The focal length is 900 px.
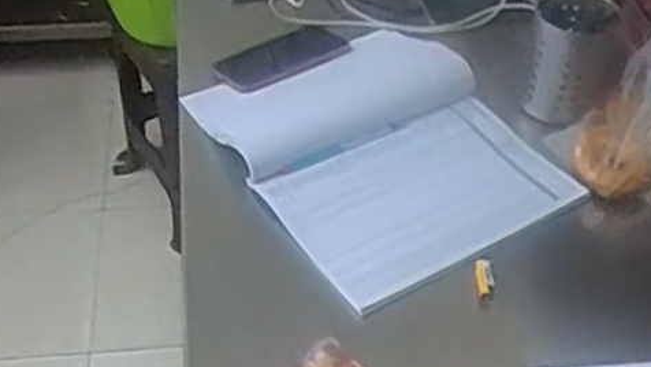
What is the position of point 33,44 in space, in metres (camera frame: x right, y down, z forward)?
(-0.639, -0.304, 1.971)

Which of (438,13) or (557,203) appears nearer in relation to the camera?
(557,203)

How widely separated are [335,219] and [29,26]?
128.7 cm

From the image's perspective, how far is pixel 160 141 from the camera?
189.0 cm

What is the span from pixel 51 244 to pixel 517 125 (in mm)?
1047

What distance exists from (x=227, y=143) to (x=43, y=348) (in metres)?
0.846

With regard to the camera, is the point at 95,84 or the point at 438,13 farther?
the point at 95,84

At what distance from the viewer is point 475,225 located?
903 millimetres

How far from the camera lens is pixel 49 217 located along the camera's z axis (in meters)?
1.773

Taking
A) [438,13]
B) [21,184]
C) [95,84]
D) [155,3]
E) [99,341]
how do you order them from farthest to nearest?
[95,84] > [21,184] > [99,341] > [155,3] > [438,13]

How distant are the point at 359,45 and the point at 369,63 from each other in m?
0.037

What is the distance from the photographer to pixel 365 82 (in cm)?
106.4

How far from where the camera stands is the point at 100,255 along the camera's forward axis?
68.56 inches

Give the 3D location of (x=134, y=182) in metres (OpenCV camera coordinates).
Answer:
(-0.404, -0.001, 1.902)

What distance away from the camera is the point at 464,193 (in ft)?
3.112

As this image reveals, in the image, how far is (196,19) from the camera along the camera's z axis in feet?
4.815

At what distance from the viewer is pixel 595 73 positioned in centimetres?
99.8

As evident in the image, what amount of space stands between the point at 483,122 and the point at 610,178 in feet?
0.502

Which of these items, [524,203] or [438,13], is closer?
[524,203]

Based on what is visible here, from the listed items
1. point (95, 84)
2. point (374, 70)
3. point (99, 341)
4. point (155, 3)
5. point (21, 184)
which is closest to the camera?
point (374, 70)

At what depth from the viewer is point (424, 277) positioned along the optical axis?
2.830 feet

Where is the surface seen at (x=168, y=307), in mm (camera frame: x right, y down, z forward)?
(-297, 235, 1701)

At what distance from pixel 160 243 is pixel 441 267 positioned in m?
1.007
